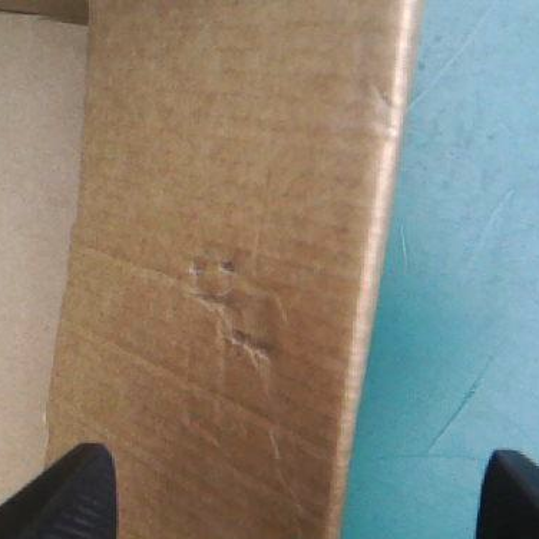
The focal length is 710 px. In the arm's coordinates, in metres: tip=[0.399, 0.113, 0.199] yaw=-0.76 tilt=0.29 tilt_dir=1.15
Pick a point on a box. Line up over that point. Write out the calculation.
Box: pixel (40, 366)
Going straight down, the gripper lands at: (326, 377)
Offset right in the picture ≈ -0.098 m
Offset up in the picture ≈ 0.000 m
Picture right, in the arm's axes = (cos(yaw), sin(yaw)) = (cos(-0.76), sin(-0.76)) = (0.725, -0.689)
Picture up, in the arm's axes = (-sin(yaw), cos(yaw)) = (0.689, 0.725)
Move = offset right × picture right + offset up × picture up = -0.098 × (0.725, -0.689) + 0.000 × (0.689, 0.725) = (-0.071, 0.068) m
New position = tip + move = (0.399, 0.113) + (-0.071, 0.068) = (0.328, 0.181) m
Distance to move = √((-0.071)² + 0.068²) = 0.098 m
Lined up before moving (within 0.02 m)? 0.098 ≥ 0.02, so no
